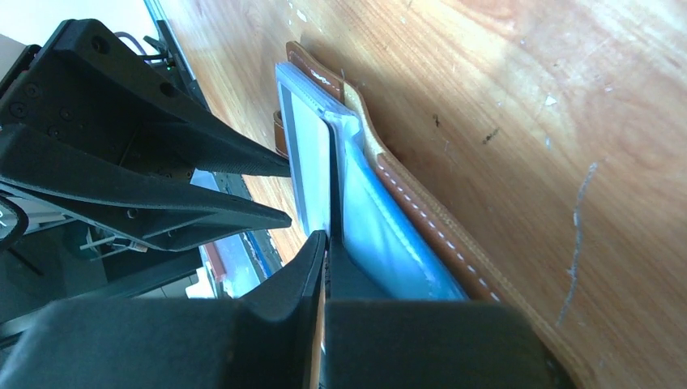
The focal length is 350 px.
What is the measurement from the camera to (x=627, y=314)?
0.072 m

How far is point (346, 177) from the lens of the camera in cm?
12.0

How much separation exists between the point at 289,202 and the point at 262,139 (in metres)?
0.052

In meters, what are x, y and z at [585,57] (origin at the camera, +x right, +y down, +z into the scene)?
(0.046, -0.025, 0.065)

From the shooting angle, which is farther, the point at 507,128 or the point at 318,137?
the point at 318,137

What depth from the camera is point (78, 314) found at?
0.033 meters

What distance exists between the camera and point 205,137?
185mm

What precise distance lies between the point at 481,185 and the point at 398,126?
0.119ft

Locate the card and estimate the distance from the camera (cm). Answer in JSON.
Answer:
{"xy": [312, 162], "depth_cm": 14.4}

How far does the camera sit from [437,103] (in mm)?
100

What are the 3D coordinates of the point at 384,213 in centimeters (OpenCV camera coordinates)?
(1.3, 0.6, 10.2)

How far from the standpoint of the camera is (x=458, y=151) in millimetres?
98

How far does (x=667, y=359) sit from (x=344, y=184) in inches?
3.58

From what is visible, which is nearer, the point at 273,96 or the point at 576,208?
the point at 576,208

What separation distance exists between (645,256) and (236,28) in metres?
0.244

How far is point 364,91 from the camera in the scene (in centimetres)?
12.9

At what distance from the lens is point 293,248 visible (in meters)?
0.269

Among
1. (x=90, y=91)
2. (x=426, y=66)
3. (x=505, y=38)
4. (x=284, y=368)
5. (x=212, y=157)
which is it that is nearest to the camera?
(x=284, y=368)
